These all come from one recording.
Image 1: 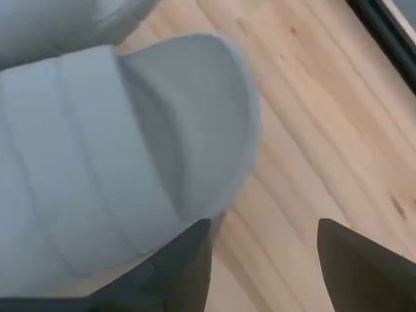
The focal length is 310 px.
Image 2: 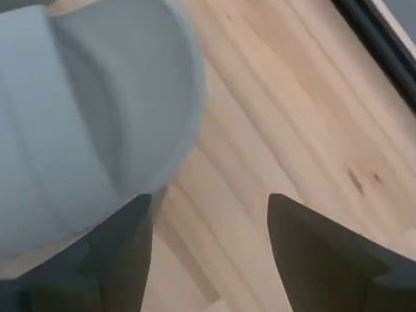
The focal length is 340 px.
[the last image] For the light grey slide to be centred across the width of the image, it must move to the right.
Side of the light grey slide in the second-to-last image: left.
